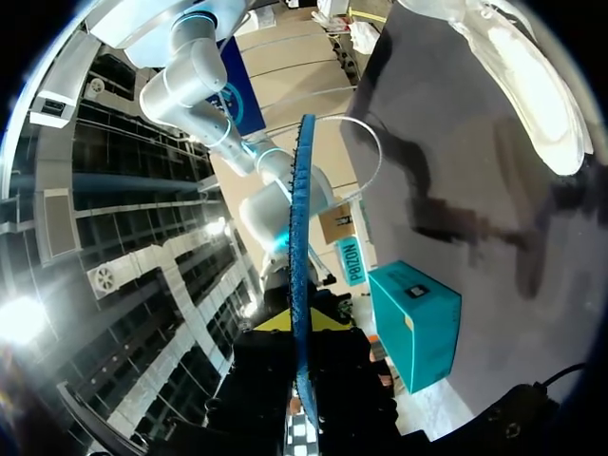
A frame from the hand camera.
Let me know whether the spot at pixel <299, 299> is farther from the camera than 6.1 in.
No

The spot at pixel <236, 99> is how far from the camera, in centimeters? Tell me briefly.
The spot at pixel <236, 99> sits 145.9 cm from the camera.

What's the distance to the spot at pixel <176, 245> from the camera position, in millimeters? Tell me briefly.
The depth of the spot at pixel <176, 245> is 5201 mm.

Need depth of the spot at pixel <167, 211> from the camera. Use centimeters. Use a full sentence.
The distance between the lens and the spot at pixel <167, 211> is 524.9 cm.

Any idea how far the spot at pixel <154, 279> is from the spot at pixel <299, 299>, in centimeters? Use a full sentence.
The estimated distance from the spot at pixel <299, 299> to the spot at pixel <154, 279> is 577.7 cm.

